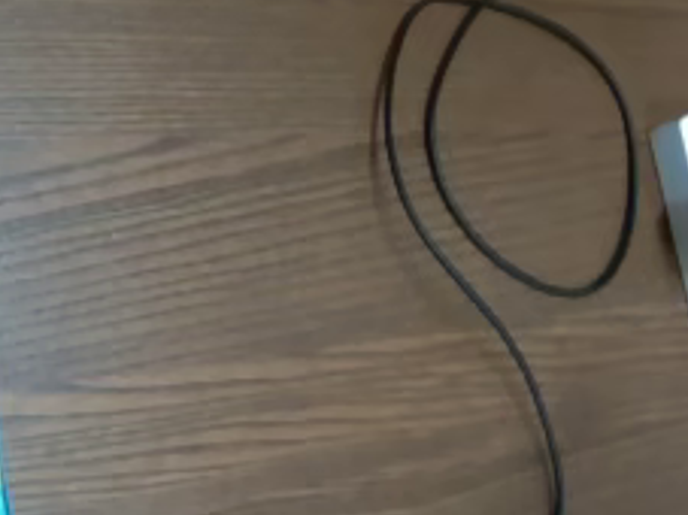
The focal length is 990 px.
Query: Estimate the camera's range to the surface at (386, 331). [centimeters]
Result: about 56.8 cm
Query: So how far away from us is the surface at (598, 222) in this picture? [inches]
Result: about 26.8 in
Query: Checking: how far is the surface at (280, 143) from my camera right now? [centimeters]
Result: about 54.8 cm
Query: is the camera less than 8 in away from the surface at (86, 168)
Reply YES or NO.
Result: NO
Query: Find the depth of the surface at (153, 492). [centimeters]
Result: about 46.9 cm
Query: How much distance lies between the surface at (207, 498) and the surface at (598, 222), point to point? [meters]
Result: about 0.329 m
